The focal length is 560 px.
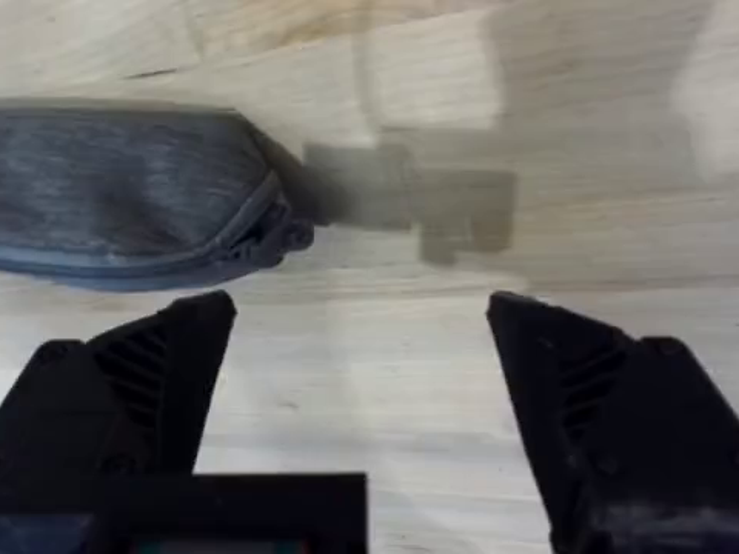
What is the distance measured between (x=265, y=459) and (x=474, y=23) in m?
0.305

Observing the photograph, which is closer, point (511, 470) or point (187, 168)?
point (187, 168)

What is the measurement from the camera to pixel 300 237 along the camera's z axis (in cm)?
29.1

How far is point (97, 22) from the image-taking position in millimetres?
269

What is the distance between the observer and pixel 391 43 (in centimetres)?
24.2

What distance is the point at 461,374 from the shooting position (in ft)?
1.045

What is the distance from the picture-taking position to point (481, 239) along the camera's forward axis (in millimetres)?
277

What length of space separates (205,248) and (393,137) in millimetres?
100

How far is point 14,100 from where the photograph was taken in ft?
0.992

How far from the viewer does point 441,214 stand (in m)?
0.276

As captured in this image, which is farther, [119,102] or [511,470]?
[511,470]

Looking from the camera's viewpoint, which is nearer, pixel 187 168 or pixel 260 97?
pixel 187 168

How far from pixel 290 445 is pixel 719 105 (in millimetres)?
306

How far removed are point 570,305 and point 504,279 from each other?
0.114ft

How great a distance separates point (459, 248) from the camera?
28.2 cm

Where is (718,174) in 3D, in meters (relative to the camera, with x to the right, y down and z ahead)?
(0.146, -0.043, 0.238)

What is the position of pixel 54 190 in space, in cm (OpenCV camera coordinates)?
(-13.6, -3.8, 23.9)

